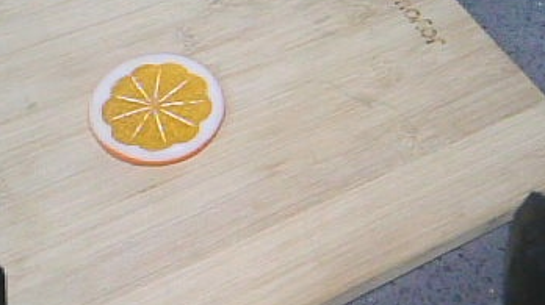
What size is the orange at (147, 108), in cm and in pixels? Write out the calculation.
Physical size ≈ 5.7 cm
Edge pixels: (90, 108), (223, 108)
Size in the image = 223 − 90 = 133 px
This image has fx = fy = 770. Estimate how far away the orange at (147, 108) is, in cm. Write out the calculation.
Depth = focal length × physical size / size in the image = 770 × 5.7 / 133 = 33.0 cm
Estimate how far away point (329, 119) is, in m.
0.333
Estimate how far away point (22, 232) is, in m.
0.296
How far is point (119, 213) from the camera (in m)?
0.302
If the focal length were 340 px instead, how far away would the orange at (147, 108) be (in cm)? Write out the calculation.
Depth = focal length × physical size / size in the image = 340 × 5.7 / 133 = 14.6 cm
